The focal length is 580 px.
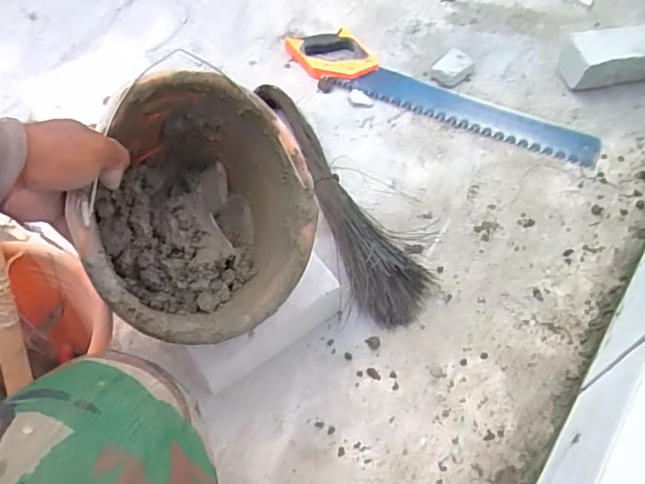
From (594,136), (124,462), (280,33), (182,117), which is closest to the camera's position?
(124,462)

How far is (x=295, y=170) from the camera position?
0.621 metres

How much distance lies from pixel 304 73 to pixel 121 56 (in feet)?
1.156

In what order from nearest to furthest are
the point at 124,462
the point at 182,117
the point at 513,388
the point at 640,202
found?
the point at 124,462 → the point at 182,117 → the point at 513,388 → the point at 640,202

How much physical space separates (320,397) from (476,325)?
0.228 m

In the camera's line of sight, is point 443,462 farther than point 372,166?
No

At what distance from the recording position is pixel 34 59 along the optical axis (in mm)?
1020

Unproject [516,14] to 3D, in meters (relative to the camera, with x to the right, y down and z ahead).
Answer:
(0.398, -0.466, 1.185)

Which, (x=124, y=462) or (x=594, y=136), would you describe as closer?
(x=124, y=462)

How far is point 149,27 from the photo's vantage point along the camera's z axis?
113.8 centimetres

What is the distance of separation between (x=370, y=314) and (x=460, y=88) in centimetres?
50.1

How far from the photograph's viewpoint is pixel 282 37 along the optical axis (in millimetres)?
1115

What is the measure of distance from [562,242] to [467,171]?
0.599 feet

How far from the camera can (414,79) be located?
1051 mm

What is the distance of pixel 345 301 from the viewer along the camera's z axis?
0.773 m

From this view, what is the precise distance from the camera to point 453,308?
78.2 centimetres

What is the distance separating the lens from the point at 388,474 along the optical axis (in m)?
0.655

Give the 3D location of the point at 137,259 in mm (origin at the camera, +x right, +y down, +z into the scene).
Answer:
(-189, 18, 592)

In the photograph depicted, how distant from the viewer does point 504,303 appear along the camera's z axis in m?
0.783

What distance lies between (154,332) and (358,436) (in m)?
0.291

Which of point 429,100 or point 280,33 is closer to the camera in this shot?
point 429,100

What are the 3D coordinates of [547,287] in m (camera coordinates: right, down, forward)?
(0.311, 0.063, 0.796)

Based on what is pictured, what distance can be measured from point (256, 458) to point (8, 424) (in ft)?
1.109
